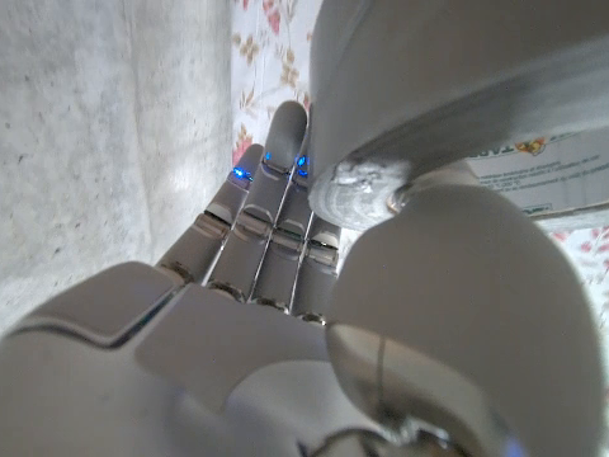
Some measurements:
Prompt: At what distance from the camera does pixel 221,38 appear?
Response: Roughly 0.739 m.

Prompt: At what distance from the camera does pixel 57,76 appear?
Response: Roughly 0.408 m.

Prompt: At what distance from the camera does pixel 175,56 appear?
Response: Roughly 0.615 m.

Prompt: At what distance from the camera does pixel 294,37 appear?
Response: Roughly 0.587 m.

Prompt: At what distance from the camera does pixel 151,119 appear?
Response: Roughly 0.610 m.

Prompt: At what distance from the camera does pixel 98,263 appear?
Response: Roughly 0.604 m.

